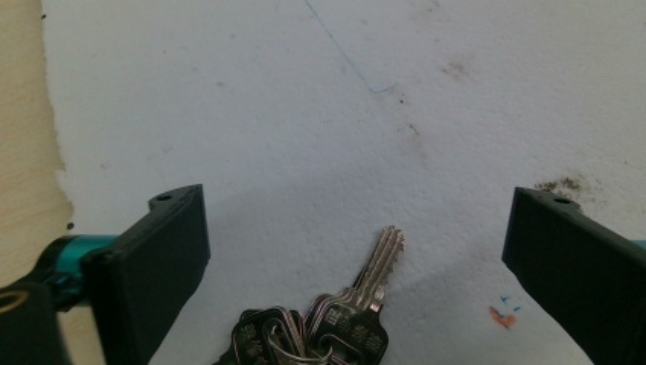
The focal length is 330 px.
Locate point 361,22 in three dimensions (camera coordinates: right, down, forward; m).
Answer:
(0.020, -0.083, 0.171)

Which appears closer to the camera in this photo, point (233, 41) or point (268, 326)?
point (268, 326)

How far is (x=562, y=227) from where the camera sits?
7.6 centimetres

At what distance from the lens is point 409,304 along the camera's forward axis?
0.12 meters

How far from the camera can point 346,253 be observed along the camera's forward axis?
4.90 inches

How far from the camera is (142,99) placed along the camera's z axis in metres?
0.15

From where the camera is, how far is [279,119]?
149 mm

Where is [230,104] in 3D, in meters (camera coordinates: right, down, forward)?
(-0.043, -0.036, 0.152)

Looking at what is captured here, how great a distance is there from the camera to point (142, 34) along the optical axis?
17.1 centimetres

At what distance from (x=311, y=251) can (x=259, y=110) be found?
0.226 ft

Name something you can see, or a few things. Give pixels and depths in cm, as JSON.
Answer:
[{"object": "white foam sheet", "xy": [305, 114], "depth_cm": 14.9}]

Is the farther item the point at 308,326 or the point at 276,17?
the point at 276,17

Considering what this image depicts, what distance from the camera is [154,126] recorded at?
148 mm

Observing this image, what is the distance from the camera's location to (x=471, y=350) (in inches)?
4.38

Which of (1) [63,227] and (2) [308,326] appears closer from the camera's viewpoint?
(2) [308,326]

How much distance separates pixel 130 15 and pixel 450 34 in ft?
0.55

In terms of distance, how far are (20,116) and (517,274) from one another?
0.769ft
